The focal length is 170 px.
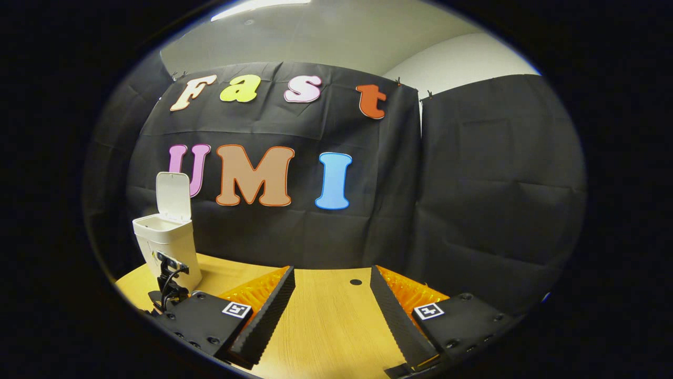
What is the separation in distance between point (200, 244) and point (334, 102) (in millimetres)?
1083

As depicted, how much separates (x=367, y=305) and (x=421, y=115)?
1.258 m

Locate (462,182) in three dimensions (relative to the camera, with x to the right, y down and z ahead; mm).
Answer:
(642, -127, 672)

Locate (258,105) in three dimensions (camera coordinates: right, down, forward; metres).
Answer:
(-0.376, -0.577, 0.685)

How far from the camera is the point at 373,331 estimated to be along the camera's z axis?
36.7cm

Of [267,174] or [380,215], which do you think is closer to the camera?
[267,174]

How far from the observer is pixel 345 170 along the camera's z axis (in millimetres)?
804

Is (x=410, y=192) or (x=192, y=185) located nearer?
(x=192, y=185)

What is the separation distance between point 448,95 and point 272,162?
3.833 ft

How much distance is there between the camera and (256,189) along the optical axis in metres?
0.722

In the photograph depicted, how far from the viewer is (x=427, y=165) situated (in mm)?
877

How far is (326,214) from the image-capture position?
80.1 centimetres

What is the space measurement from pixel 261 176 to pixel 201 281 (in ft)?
1.899

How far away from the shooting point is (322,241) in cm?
80.8

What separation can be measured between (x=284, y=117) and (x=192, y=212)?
709 mm

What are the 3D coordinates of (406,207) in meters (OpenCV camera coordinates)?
(0.407, 0.011, 0.899)

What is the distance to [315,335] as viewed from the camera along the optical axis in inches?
13.22

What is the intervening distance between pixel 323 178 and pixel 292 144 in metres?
0.230

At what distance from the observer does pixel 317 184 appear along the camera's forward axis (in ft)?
2.558

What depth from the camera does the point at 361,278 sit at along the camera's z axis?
73.1 cm

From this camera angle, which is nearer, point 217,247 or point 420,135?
point 217,247
